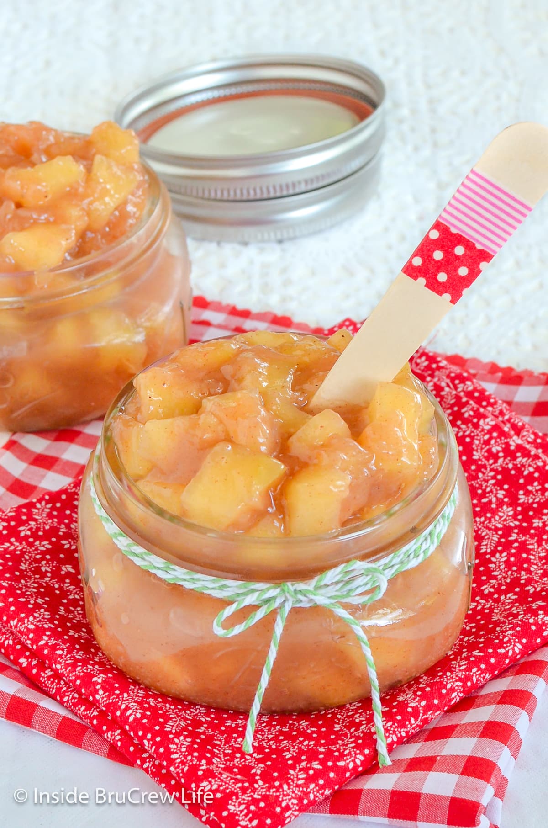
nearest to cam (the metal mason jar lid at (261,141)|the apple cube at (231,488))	The apple cube.
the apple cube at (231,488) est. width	2.2 centimeters.
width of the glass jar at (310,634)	8.3 centimeters.
